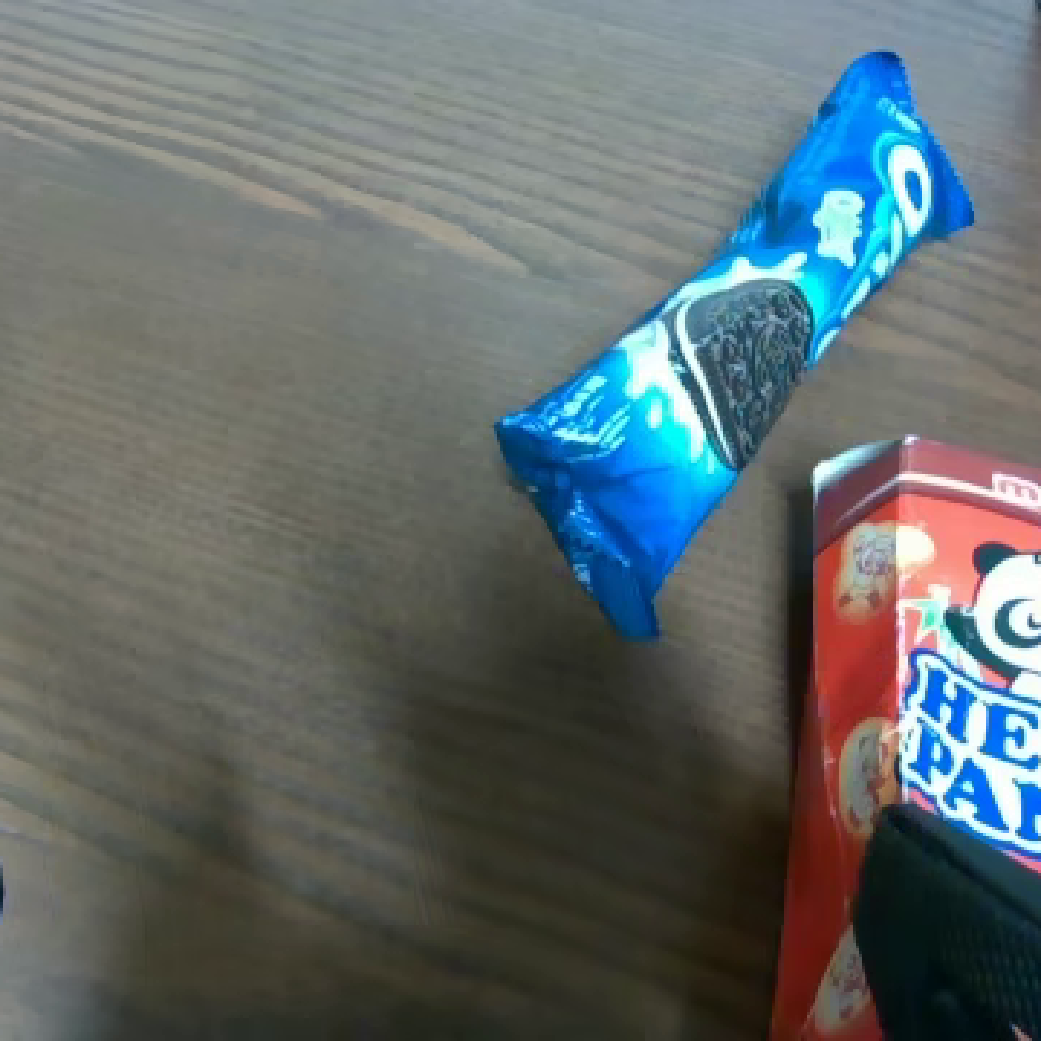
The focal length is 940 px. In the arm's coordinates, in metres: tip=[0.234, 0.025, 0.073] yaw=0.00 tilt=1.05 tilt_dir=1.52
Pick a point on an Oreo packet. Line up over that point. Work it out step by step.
Oreo packet: pixel (735, 331)
Where the gripper would land: (364, 977)
Offset right in the picture: about 0.071 m
Offset up in the picture: about 0.120 m
Picture right, in the arm's axes = (cos(yaw), sin(yaw)) = (cos(0.00), sin(0.00)) = (1.000, 0.000)
Picture up, in the arm's axes = (-sin(yaw), cos(yaw)) = (0.000, 1.000)
Move = offset right * picture right + offset up * picture up = 0.071 * (1.000, 0.000) + 0.120 * (0.000, 1.000) = (0.071, 0.120) m
Target = tip + move = (0.234, 0.025) + (0.071, 0.120) = (0.305, 0.145) m
Distance to move = sqrt(0.071^2 + 0.120^2) = 0.139 m
Lined up before moving (within 0.02 m)? 0.139 >= 0.02, so no
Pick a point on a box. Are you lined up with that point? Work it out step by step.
Box: pixel (1019, 756)
Where the gripper would land: (364, 977)
Offset right in the picture: about 0.103 m
Offset up in the picture: about 0.029 m
Picture right, in the arm's axes = (cos(yaw), sin(yaw)) = (cos(0.00), sin(0.00)) = (1.000, 0.000)
Picture up, in the arm's axes = (-sin(yaw), cos(yaw)) = (0.000, 1.000)
Move = offset right * picture right + offset up * picture up = 0.103 * (1.000, 0.000) + 0.029 * (0.000, 1.000) = (0.103, 0.029) m
Target = tip + move = (0.234, 0.025) + (0.103, 0.029) = (0.337, 0.054) m
Distance to move = sqrt(0.103^2 + 0.029^2) = 0.107 m
Lined up (within 0.02 m)? 0.107 >= 0.02, so no
